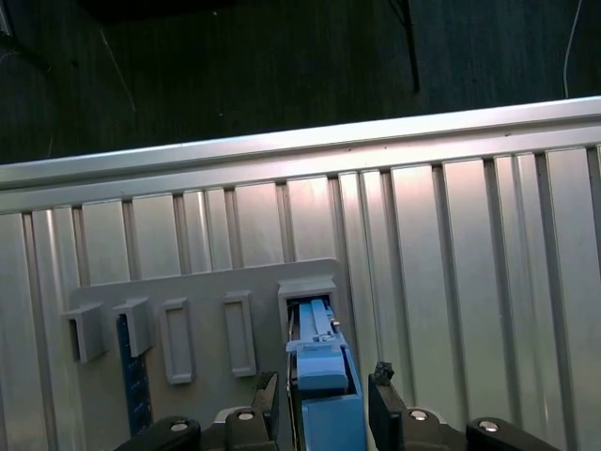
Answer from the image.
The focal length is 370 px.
Question: Taking depth into account, what's the distance between the blue carrier located at (324, 375) and the point at (268, 269), in centimetres?
Answer: 15.3 cm

Question: Tell me the distance from the viewpoint to the blue carrier located at (324, 375). Give it in centimetres.
Answer: 12.4 cm

Question: Is the point at (1, 95) less than 64 cm out from the lens? Yes or no?
Answer: No

Question: camera to the point at (14, 321) distance pls
Give it in centimetres.
Answer: 28.1 cm

